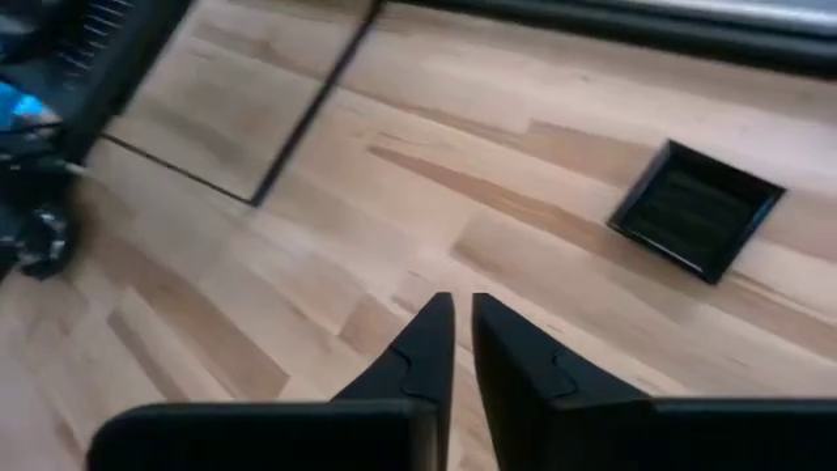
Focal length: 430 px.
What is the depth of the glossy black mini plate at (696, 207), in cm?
23.7
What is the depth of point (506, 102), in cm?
31.4
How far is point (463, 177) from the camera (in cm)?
30.9
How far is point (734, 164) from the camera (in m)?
0.241
